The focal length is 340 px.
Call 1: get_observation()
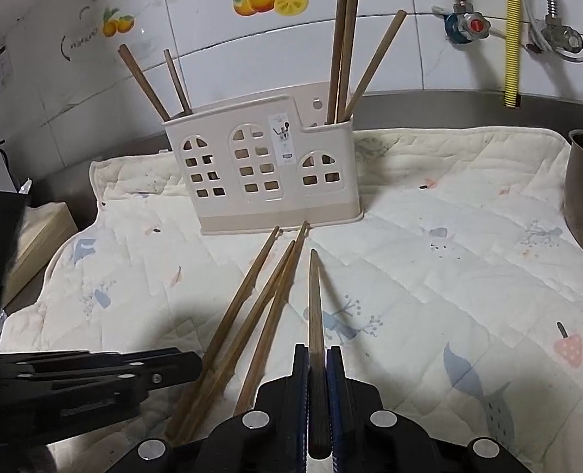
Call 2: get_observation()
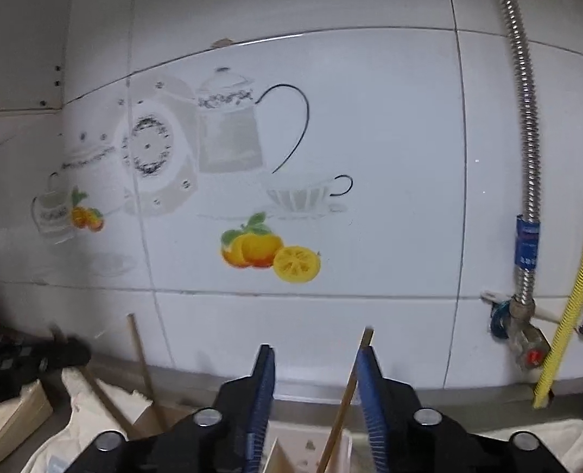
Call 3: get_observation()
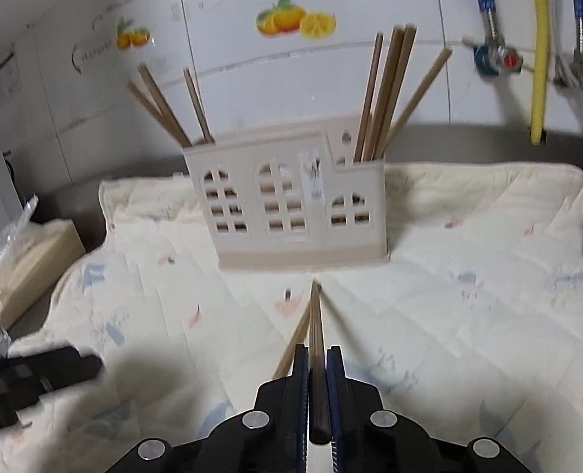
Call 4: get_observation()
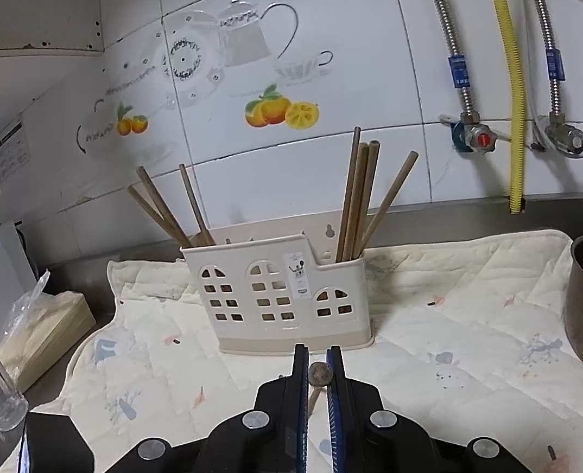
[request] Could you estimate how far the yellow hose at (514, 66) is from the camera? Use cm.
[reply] Roughly 30.6 centimetres from the viewpoint.
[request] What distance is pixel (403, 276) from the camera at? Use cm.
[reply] Roughly 42.3 centimetres from the viewpoint.
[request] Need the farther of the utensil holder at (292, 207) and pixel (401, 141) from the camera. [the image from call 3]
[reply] Pixel (401, 141), by depth.
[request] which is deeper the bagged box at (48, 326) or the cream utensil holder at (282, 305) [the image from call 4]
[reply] Looks like the bagged box.
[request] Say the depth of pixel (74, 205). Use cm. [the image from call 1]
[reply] Roughly 57.3 centimetres.
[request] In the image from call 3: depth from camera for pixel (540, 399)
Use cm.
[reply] It's 15.6 centimetres away.
